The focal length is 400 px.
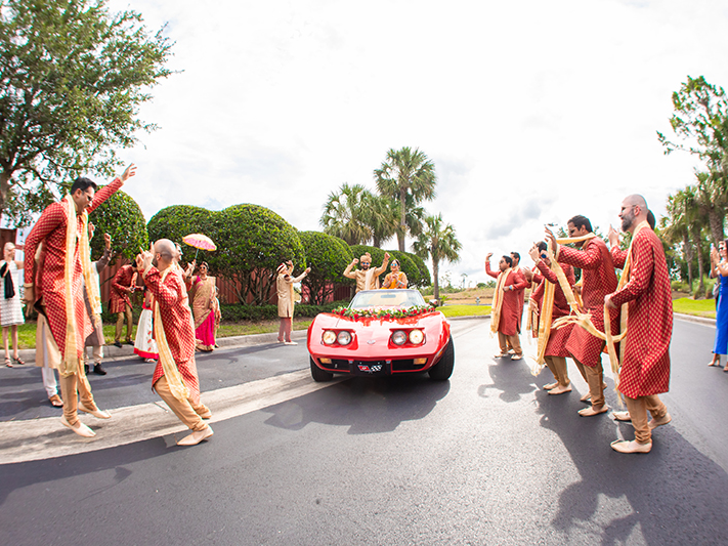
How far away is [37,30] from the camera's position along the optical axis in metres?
11.0

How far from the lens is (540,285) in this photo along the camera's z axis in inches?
237

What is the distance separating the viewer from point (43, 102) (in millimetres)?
11129

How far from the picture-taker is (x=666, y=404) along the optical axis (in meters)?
4.34

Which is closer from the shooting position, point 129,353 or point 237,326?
point 129,353

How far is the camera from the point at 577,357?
393 cm

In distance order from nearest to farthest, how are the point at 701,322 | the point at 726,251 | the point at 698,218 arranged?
the point at 726,251 < the point at 701,322 < the point at 698,218

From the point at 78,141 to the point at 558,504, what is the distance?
14932mm

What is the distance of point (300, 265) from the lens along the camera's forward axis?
13680mm

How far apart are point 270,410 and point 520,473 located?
2.59 metres

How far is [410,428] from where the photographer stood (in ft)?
12.1

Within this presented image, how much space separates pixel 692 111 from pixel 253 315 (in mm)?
26948

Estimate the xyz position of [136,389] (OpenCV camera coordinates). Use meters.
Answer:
(-2.79, 1.43, 5.00)

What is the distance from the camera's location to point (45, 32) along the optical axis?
1088cm

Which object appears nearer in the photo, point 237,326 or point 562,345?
point 562,345

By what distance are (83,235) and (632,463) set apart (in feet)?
16.5

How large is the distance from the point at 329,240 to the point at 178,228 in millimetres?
6023

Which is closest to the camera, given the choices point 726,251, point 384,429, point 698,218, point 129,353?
point 384,429

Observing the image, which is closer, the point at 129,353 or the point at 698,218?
the point at 129,353

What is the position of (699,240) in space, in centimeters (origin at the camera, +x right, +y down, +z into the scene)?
(2817, -274, 3333)

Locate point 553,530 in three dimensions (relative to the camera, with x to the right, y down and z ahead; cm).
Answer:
(101, 137, 213)

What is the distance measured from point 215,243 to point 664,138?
26.5 meters

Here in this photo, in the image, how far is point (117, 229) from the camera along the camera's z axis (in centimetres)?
1039
